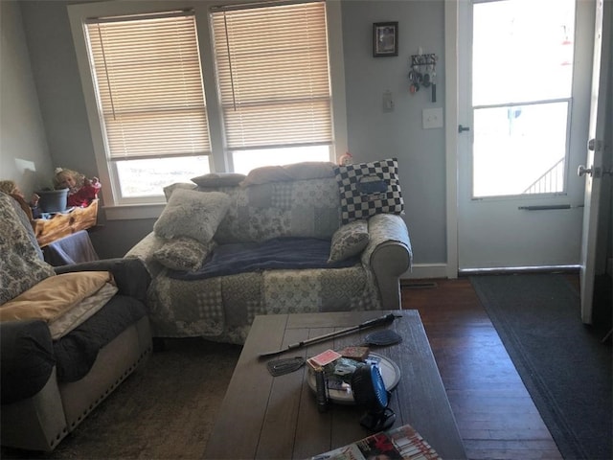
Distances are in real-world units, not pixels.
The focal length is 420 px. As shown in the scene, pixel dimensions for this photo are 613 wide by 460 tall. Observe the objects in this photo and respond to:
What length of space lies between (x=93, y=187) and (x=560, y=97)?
338 centimetres

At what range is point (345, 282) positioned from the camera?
2148 mm

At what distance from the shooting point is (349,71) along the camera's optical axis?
296 cm

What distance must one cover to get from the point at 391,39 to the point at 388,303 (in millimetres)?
1818

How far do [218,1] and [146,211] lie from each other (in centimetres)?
162

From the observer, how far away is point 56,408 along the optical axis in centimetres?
162

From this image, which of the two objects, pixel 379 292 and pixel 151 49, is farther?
pixel 151 49

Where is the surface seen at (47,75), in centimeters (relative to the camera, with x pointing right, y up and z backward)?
(-193, 115, -315)

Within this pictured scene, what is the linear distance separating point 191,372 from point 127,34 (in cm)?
242

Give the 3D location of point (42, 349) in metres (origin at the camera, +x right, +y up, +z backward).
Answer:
(-0.94, -0.42, -1.50)

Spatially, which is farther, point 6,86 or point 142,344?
point 6,86

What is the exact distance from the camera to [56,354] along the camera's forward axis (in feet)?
5.25

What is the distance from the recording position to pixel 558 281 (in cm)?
291

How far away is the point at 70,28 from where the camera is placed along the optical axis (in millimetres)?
3059

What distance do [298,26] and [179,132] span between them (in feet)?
3.82

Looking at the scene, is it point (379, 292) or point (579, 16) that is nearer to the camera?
point (379, 292)

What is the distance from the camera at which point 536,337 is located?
223 centimetres

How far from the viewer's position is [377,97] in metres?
2.98

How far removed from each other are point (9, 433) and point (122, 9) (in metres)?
2.71

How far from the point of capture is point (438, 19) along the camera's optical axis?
2.82 m

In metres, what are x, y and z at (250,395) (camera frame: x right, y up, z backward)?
(-0.16, -0.48, -1.24)
